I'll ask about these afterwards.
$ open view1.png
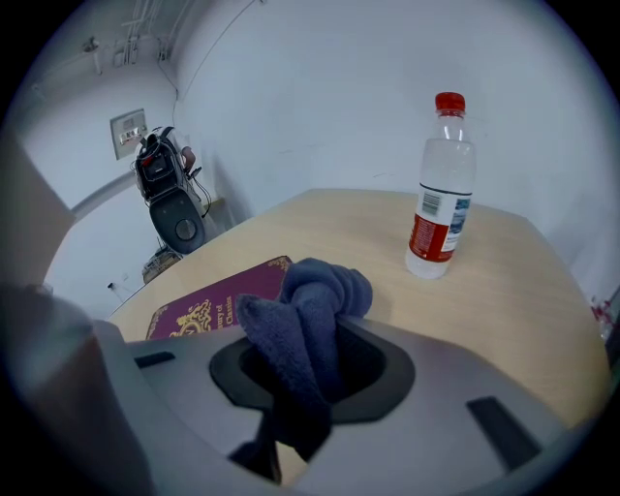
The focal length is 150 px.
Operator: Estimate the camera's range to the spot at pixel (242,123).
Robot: Approx. 78.4 centimeters.
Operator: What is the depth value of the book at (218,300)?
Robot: Approx. 15.9 centimeters.
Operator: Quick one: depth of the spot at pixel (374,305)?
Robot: Approx. 17.1 centimeters.
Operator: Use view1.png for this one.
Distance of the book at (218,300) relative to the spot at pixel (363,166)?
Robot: Approx. 66.8 centimeters.
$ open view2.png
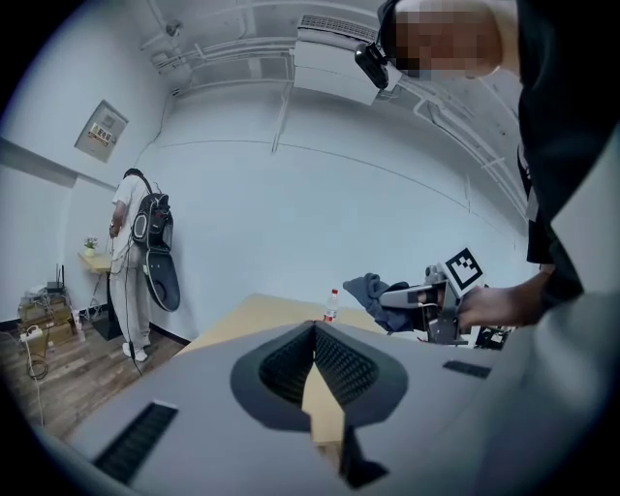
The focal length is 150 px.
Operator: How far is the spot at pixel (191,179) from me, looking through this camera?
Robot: Approx. 116.4 centimeters.
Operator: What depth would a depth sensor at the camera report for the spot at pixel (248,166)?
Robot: Approx. 120.6 centimeters.
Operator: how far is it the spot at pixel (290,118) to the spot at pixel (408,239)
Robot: Approx. 175.0 centimeters.
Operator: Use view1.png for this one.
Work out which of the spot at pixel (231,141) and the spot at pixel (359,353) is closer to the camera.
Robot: The spot at pixel (359,353).
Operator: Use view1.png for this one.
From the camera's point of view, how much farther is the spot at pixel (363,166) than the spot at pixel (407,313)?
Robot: Approx. 41.8 centimeters.
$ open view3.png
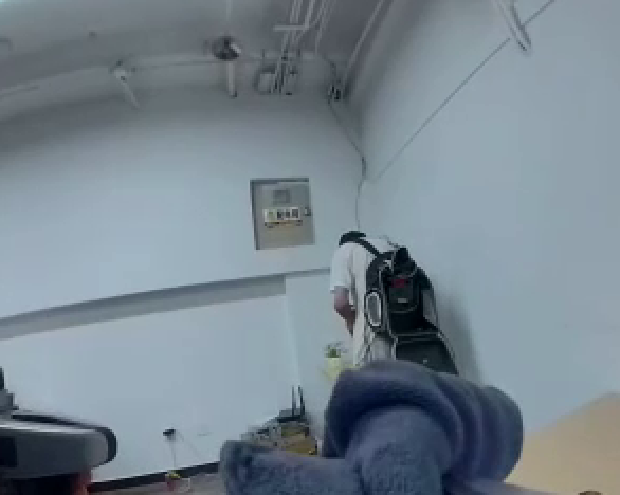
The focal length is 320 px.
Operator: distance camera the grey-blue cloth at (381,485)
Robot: Approx. 6.8 centimeters.
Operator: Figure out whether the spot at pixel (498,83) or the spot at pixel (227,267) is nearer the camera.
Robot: The spot at pixel (498,83).
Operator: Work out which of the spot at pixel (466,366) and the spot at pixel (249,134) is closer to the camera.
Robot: The spot at pixel (466,366).
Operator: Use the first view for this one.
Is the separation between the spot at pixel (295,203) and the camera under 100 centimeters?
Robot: Yes.
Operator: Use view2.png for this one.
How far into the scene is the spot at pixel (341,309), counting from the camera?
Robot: Approx. 109.8 centimeters.
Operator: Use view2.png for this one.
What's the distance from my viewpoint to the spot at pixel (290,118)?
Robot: Approx. 125.2 centimeters.
